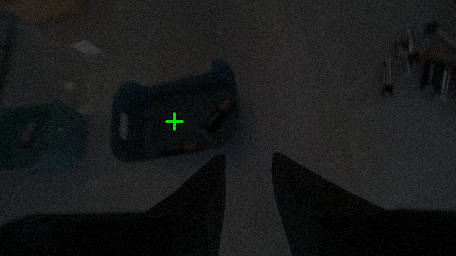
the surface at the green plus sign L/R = left
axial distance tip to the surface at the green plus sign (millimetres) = 202
